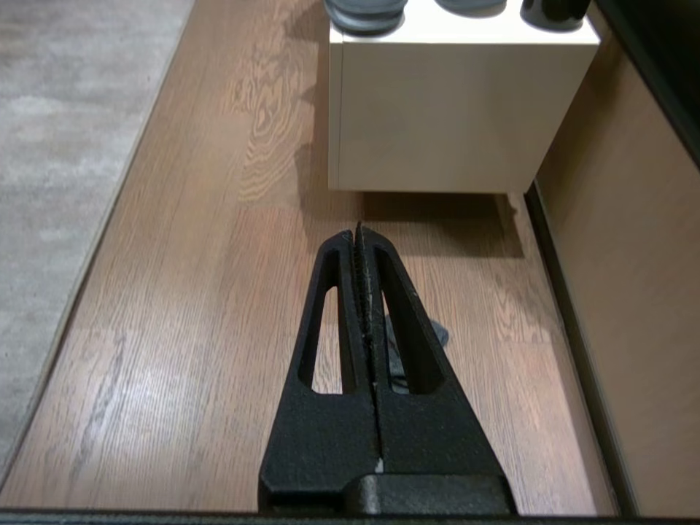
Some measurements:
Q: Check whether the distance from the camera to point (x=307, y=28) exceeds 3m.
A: no
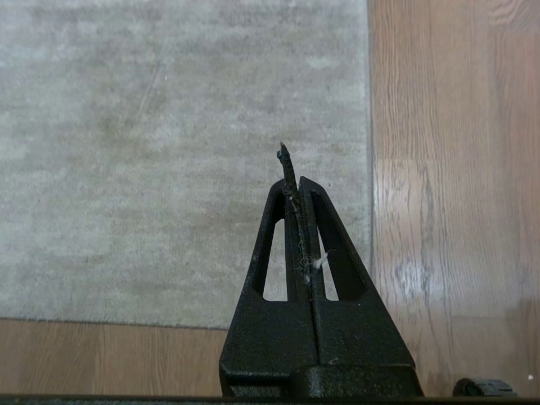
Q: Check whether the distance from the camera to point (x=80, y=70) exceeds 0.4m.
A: yes
